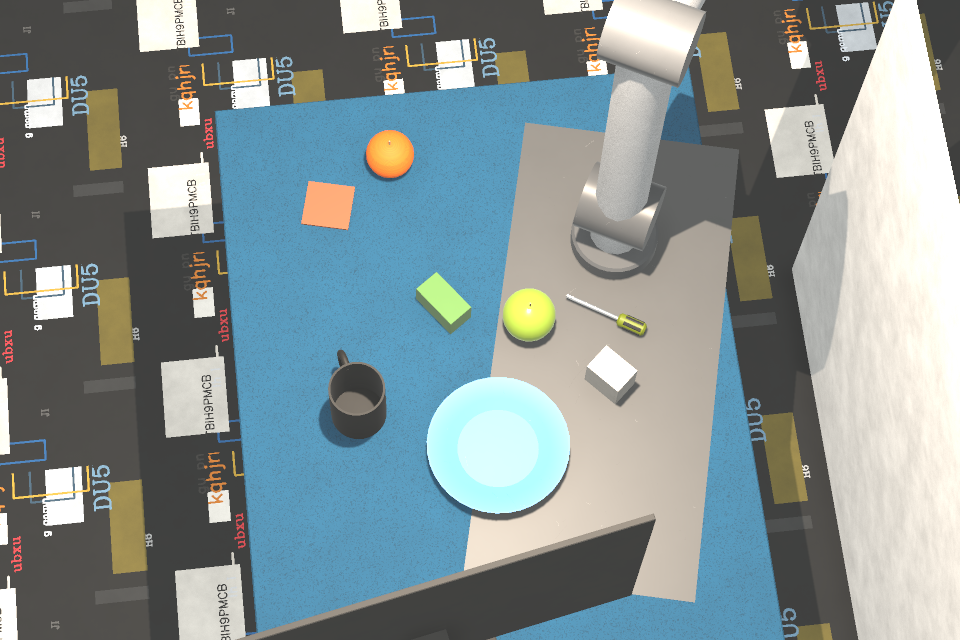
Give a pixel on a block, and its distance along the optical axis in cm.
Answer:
(610, 374), 314.4 cm

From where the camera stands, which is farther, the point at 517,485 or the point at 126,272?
the point at 126,272

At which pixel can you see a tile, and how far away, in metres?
(328, 205), 3.285 metres

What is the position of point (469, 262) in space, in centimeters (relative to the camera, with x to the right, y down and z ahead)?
(-1.5, -8.3, 326.0)

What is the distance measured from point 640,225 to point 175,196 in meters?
1.399

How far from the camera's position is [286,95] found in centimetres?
434.2

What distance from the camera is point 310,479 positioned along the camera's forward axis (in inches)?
123.42

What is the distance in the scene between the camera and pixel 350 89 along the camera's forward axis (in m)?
4.350

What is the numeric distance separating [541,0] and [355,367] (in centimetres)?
152.5

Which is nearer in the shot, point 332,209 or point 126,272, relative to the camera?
point 332,209

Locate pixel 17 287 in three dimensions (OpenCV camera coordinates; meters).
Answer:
(-0.860, -0.060, 4.185)

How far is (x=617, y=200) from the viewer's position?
3.062 m

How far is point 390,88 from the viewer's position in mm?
4352

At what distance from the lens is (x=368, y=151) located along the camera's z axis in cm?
326.9

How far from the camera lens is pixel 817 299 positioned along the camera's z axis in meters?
4.029

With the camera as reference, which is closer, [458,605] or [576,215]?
[458,605]

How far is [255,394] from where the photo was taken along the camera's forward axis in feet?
10.430

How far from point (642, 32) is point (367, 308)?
75.1 centimetres

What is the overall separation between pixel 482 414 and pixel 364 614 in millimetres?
630
